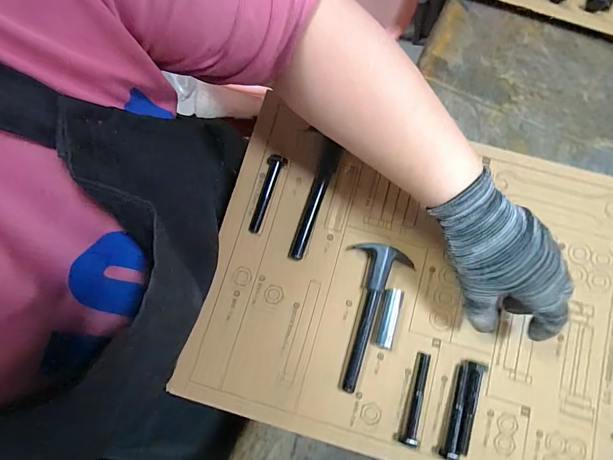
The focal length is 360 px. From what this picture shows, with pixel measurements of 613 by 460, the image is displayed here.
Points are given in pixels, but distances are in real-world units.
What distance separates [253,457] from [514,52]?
470 millimetres

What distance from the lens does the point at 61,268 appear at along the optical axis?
0.201 metres

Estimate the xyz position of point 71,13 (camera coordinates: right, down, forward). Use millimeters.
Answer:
(-99, -91, 153)

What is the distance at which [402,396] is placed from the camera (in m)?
0.316

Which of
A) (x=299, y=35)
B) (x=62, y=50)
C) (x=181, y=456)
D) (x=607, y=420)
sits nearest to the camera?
(x=62, y=50)

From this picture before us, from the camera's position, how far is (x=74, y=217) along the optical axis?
0.196 meters

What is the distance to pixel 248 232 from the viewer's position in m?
0.343

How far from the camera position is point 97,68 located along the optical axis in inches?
6.91

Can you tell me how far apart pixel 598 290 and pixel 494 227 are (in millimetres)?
168

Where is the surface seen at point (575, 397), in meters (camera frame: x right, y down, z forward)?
(0.233, 0.145, 0.314)

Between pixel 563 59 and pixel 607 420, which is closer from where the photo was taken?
pixel 607 420

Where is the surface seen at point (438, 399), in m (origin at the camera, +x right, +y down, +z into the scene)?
(0.115, 0.147, 0.316)

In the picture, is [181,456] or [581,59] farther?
[181,456]

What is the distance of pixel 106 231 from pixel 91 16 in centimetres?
11.2

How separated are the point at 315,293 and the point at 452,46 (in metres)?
0.295

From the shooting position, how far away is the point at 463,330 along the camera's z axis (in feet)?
1.063

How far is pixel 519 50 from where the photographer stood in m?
0.380

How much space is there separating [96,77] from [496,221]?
0.832 feet

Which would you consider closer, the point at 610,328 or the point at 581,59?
the point at 610,328

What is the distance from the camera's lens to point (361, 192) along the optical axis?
0.348m

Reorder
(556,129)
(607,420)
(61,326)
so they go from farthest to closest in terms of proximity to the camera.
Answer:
1. (556,129)
2. (607,420)
3. (61,326)

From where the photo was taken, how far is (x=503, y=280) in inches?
9.95

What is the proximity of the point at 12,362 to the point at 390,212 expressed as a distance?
0.293 m
